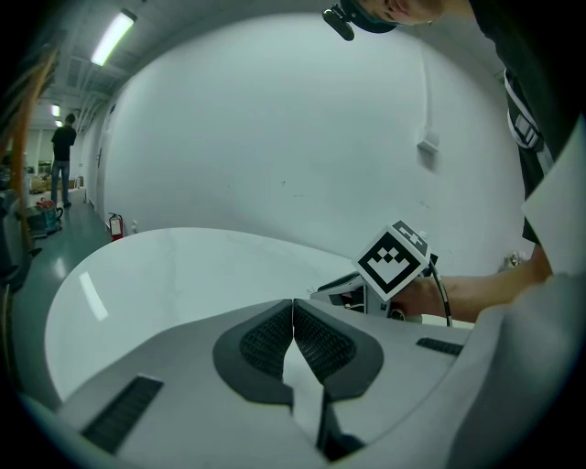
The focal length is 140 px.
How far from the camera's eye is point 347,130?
1.480ft

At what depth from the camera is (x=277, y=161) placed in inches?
20.57

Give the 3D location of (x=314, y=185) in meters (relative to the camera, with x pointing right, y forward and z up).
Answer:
(0.087, 0.518, 0.174)

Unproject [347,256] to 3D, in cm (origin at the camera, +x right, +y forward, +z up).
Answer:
(23.1, 55.0, -10.6)

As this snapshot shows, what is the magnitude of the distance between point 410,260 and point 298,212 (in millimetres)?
454

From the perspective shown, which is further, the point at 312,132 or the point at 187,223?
the point at 187,223

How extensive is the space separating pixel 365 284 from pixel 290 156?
0.513 metres

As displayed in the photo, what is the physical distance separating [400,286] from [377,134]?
58.0 cm

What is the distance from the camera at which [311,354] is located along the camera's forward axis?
0.077 meters

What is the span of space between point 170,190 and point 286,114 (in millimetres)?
758

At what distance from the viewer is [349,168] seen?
481mm

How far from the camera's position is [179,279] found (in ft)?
0.665

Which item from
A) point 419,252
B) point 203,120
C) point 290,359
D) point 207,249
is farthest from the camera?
point 203,120

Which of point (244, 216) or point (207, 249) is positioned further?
point (244, 216)

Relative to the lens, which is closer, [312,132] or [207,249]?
[207,249]

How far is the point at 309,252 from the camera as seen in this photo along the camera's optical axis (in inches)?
19.73

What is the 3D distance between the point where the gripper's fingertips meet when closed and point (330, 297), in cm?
12.6

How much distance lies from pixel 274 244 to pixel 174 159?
0.782 m

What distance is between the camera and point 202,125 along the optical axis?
543 millimetres

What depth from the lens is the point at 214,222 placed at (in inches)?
24.81

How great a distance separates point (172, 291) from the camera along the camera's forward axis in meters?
0.175

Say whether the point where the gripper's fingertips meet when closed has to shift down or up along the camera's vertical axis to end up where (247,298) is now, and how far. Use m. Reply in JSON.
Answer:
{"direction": "down", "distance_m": 0.065}

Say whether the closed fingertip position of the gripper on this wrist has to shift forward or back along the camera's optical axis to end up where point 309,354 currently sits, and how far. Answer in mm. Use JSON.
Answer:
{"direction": "back", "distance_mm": 31}

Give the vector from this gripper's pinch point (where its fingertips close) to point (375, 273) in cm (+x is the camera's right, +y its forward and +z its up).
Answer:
(9.1, 3.5, 0.3)

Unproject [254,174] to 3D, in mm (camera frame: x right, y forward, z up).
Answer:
(-158, 549, 235)

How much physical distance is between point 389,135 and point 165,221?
1.277 meters

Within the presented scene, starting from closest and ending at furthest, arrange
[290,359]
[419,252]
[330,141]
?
[419,252], [290,359], [330,141]
